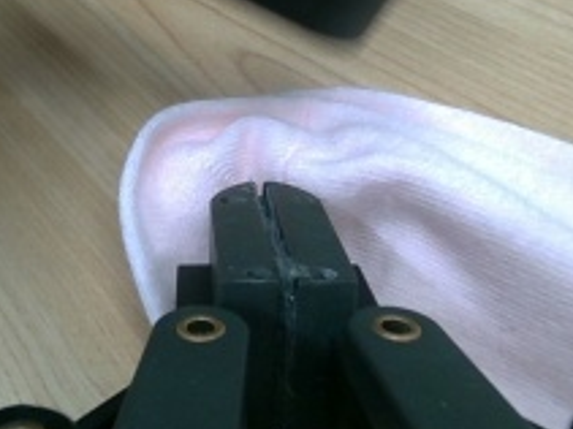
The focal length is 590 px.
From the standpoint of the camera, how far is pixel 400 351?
6.5cm

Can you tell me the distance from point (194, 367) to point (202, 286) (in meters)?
0.024

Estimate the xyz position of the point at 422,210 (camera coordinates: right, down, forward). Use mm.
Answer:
(21, -1, 98)

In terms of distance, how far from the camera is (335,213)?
10.0cm

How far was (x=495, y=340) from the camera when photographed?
9.4 centimetres

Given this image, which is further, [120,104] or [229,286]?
[120,104]

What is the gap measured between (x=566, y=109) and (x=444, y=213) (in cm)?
4.6

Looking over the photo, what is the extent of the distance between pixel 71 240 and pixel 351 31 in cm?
7.0

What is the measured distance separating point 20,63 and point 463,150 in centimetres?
11.2

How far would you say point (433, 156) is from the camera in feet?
0.364

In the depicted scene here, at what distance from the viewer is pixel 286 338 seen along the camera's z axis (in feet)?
0.244

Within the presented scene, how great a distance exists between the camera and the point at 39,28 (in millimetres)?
154

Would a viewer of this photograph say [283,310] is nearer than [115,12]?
Yes

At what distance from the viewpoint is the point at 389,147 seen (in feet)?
0.326

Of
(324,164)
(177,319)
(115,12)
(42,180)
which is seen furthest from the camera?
(115,12)

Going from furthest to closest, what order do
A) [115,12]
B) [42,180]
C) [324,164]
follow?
[115,12]
[42,180]
[324,164]

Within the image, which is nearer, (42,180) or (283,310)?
(283,310)

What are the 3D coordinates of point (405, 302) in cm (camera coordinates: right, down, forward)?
(1.8, 1.3, 9.3)

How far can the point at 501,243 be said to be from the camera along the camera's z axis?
3.98 inches

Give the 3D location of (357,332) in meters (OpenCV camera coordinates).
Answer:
(0.008, 0.013, 0.069)

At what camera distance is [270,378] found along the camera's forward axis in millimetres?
76

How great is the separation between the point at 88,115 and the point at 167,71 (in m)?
0.022

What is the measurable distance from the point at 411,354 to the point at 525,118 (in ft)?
0.253
